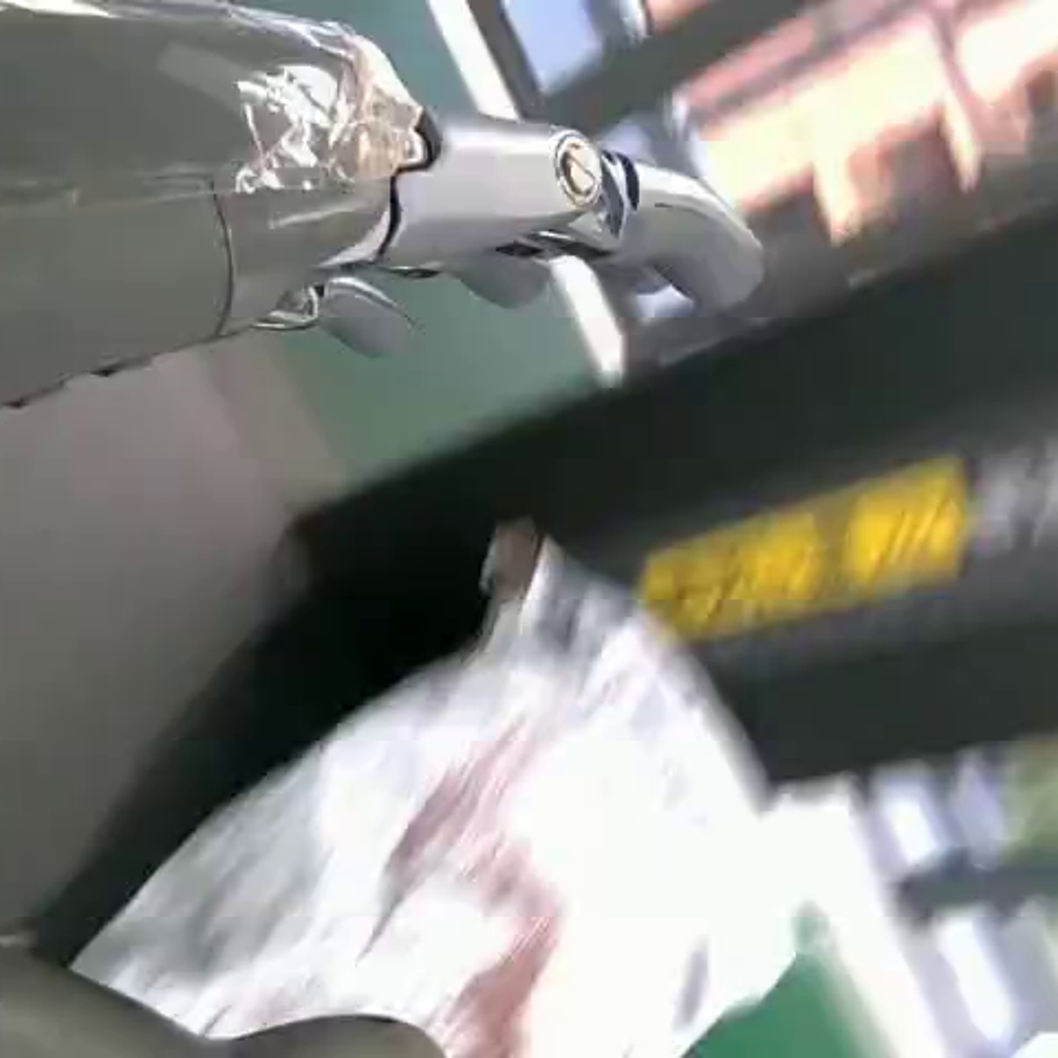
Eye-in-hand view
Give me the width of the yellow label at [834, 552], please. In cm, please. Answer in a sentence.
The yellow label at [834, 552] measures 2.8 centimeters across.
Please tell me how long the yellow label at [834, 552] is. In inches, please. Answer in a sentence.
Taking its longest dimension, the yellow label at [834, 552] measures about 3.3 inches.
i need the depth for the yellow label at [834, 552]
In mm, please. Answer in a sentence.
From the viewpoint of this photo, the yellow label at [834, 552] is 230 millimeters away.
